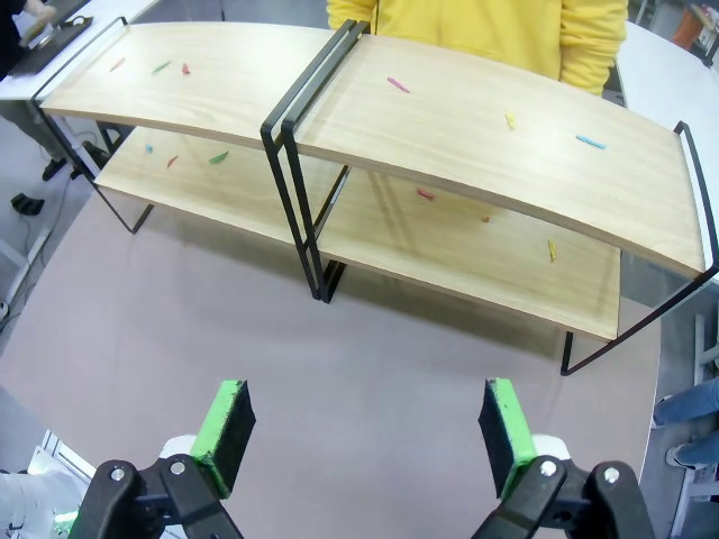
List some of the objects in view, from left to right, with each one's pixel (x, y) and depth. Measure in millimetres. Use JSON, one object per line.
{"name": "wooden shelf", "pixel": [235, 186], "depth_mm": 543}
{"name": "wooden shelf", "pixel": [449, 243], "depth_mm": 491}
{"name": "wooden shelf", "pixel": [475, 127], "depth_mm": 337}

